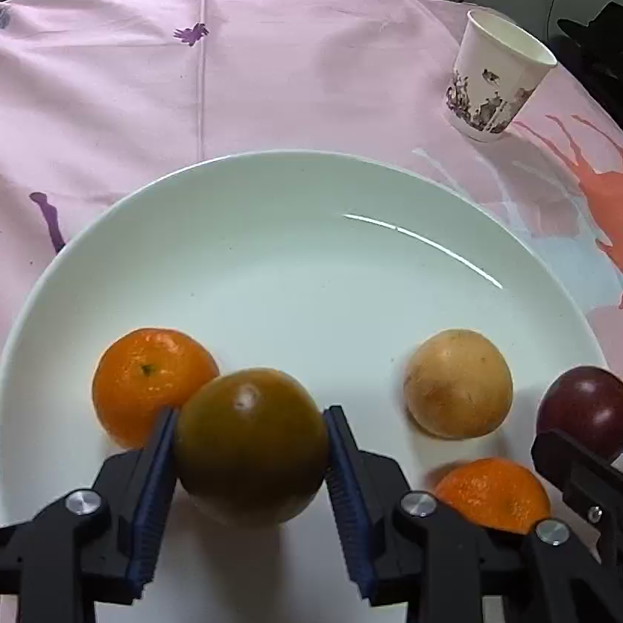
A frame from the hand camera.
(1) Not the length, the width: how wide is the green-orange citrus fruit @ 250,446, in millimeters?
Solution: 36 millimeters, roughly.
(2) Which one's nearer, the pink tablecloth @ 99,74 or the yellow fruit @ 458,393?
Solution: The yellow fruit.
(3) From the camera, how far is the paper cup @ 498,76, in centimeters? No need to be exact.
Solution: It's about 25 centimeters away.
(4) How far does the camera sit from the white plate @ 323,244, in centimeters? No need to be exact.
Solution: It's 22 centimeters away.
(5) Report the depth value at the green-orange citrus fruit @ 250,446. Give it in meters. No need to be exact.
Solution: Approximately 0.09 meters.
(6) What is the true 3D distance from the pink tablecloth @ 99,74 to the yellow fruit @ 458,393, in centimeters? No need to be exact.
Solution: ~31 centimeters
